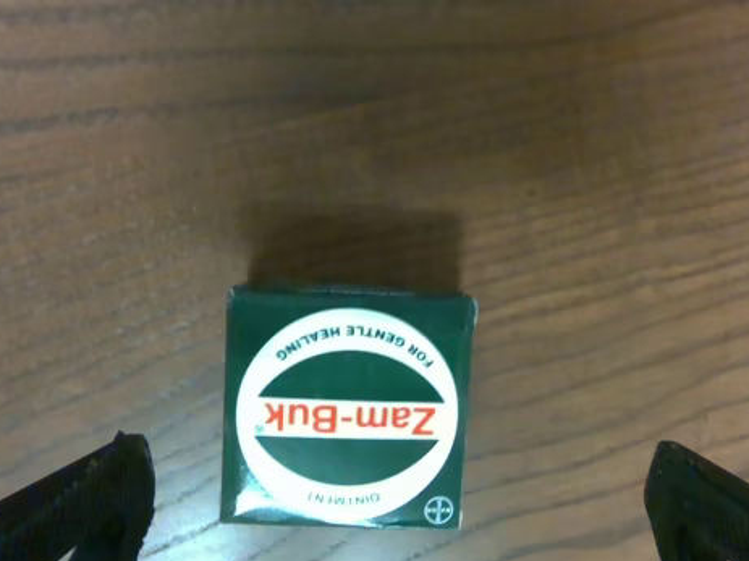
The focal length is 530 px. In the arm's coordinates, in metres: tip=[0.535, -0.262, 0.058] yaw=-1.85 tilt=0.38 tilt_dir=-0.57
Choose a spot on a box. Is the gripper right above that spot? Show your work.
Box: pixel (350, 409)
Where the gripper would land: (381, 417)
Offset right in the image ≈ -0.008 m
Offset up in the image ≈ 0.002 m
Image right, in the arm's axes = (cos(yaw), sin(yaw)) = (cos(-1.85), sin(-1.85)) = (-0.276, -0.961)
Image up, in the arm's axes = (-sin(yaw), cos(yaw)) = (0.961, -0.276)
Move = offset right × image right + offset up × image up = -0.008 × (-0.276, -0.961) + 0.002 × (0.961, -0.276) = (0.004, 0.007) m
Goal = tip + move = (0.535, -0.262) + (0.004, 0.007) = (0.539, -0.255) m
Distance to move = √(0.004² + 0.007²) = 0.008 m
Lined up (within 0.02 m)? 0.008 < 0.02, so yes
